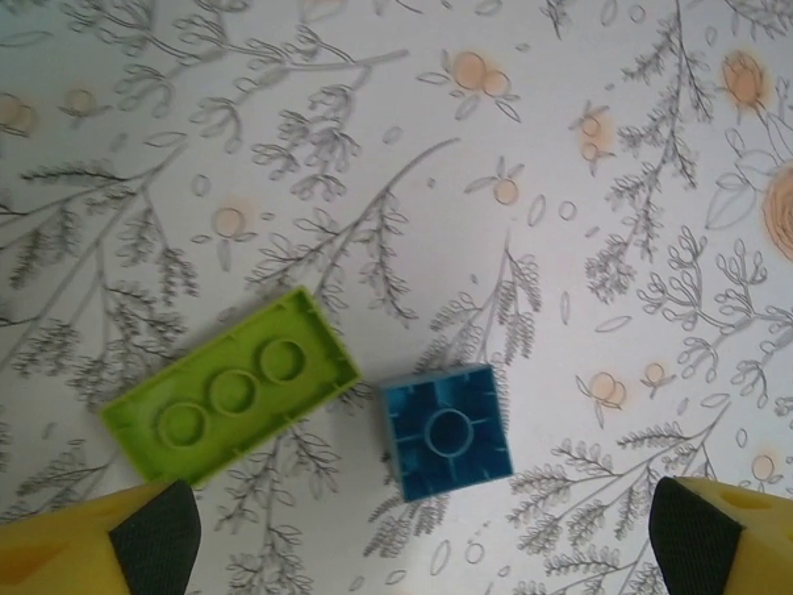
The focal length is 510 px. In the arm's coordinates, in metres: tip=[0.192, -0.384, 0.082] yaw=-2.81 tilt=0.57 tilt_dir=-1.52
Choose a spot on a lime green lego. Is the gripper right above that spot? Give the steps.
Lime green lego: at (243, 387)
Going straight down, the gripper lands at: (390, 456)
Gap right in the image ≈ -0.042 m
Gap up in the image ≈ 0.021 m
Image right, in the arm's axes = (cos(yaw), sin(yaw)) = (cos(-2.81), sin(-2.81)) = (-0.946, -0.326)
Image up, in the arm's axes = (-sin(yaw), cos(yaw)) = (0.326, -0.946)
Move = gap right · image right + gap up · image up = -0.042 · (-0.946, -0.326) + 0.021 · (0.326, -0.946) = (0.047, -0.006) m
New position = tip + move = (0.192, -0.384) + (0.047, -0.006) = (0.239, -0.390) m
Length of the move = √(0.047² + (-0.006)²) = 0.047 m
Lined up (within 0.02 m)? 0.047 ≥ 0.02, so no
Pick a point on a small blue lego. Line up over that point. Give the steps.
Small blue lego: at (442, 415)
Going straight down, the gripper lands at: (390, 456)
Gap right in the image ≈ 0.016 m
Gap up in the image ≈ 0.012 m
Image right, in the arm's axes = (cos(yaw), sin(yaw)) = (cos(-2.81), sin(-2.81)) = (-0.946, -0.326)
Image up, in the arm's axes = (-sin(yaw), cos(yaw)) = (0.326, -0.946)
Move = gap right · image right + gap up · image up = 0.016 · (-0.946, -0.326) + 0.012 · (0.326, -0.946) = (-0.011, -0.017) m
New position = tip + move = (0.192, -0.384) + (-0.011, -0.017) = (0.181, -0.401) m
Length of the move = √((-0.011)² + (-0.017)²) = 0.02025 m
Lined up before moving (within 0.02 m)? 0.02025 ≥ 0.02, so no
